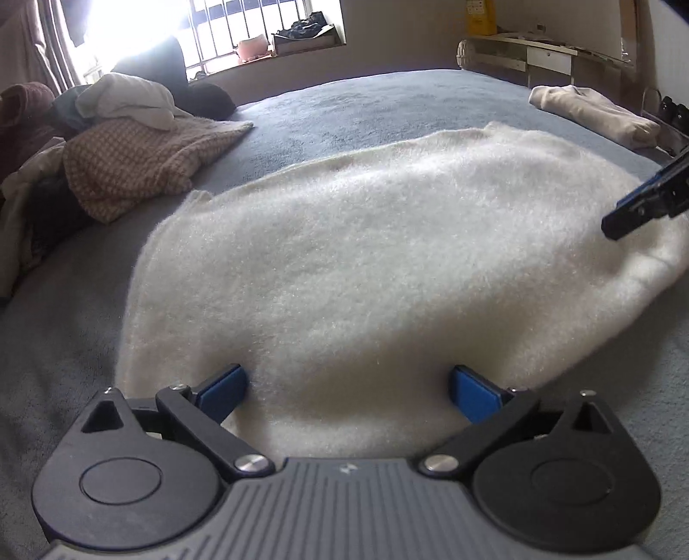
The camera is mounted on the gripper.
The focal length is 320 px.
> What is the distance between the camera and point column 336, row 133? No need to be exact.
Estimated at 43 cm.
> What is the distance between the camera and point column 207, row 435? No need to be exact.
Estimated at 7 cm.
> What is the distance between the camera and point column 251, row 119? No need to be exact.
Estimated at 64 cm.
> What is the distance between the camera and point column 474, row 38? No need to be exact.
Estimated at 129 cm.
